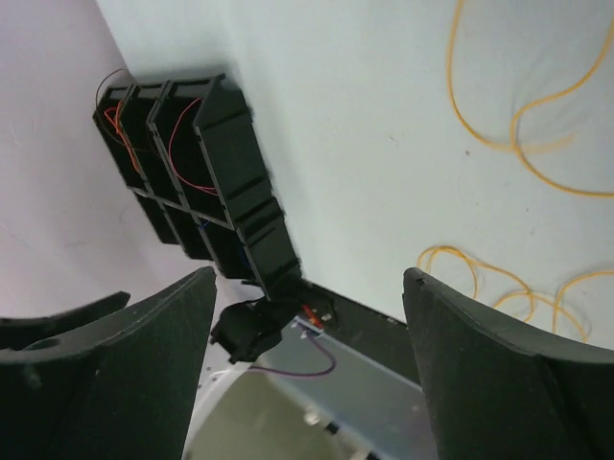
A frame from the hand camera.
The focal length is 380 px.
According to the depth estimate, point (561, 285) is 303 millimetres from the camera.
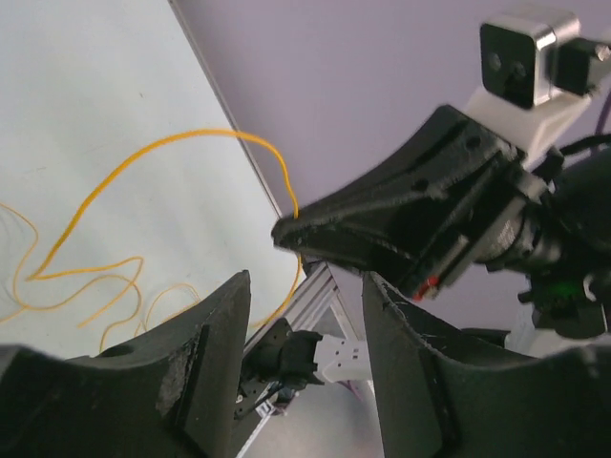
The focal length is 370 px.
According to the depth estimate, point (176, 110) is 677 millimetres from the camera.
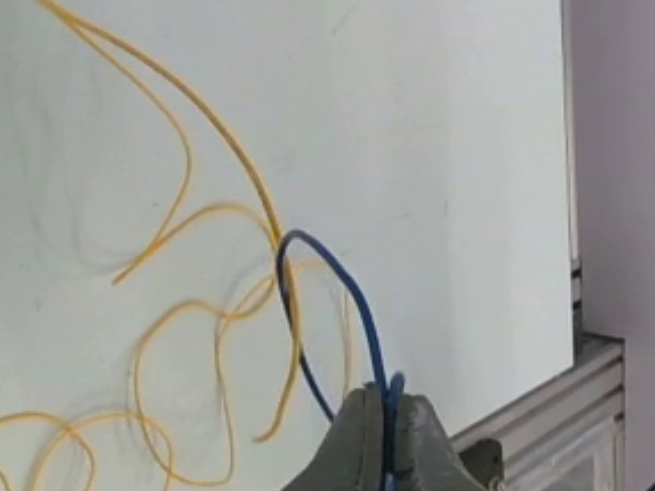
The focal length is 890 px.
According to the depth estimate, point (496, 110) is 667 millimetres from the camera.
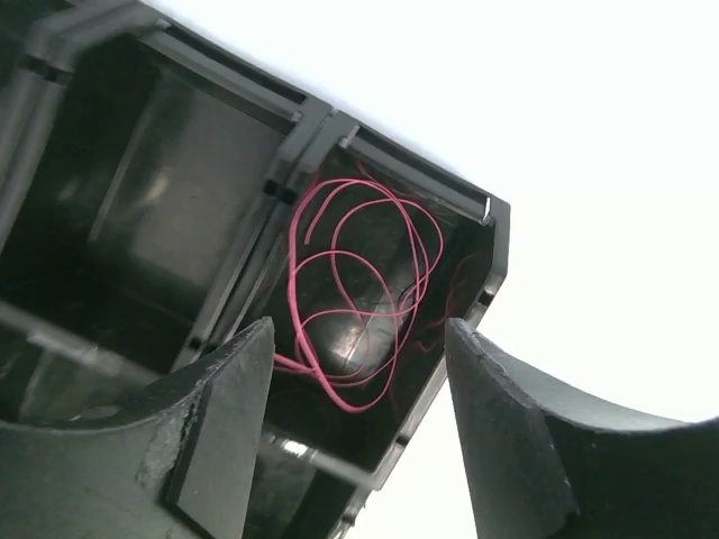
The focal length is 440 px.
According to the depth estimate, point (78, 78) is 209 millimetres from the camera.
